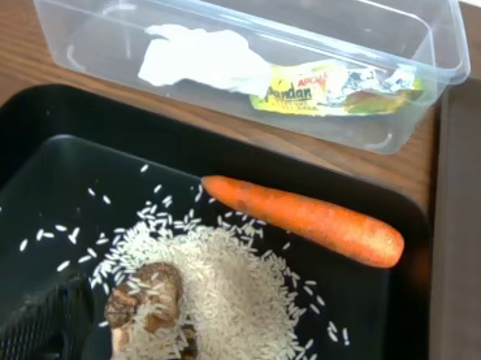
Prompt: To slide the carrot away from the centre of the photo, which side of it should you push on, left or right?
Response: Left.

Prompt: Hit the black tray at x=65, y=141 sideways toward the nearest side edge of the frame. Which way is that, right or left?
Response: Left.

